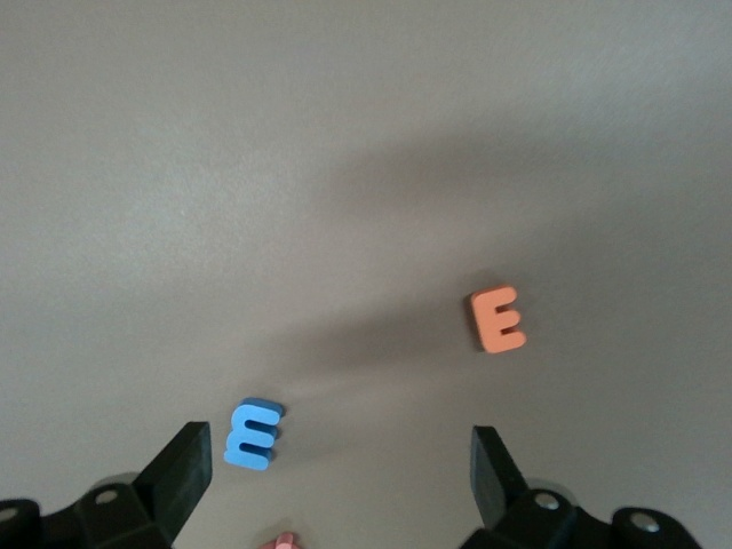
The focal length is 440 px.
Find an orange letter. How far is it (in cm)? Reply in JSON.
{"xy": [496, 320], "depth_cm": 21.9}
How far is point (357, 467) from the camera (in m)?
0.244
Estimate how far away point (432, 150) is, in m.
0.210
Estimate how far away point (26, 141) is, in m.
0.209
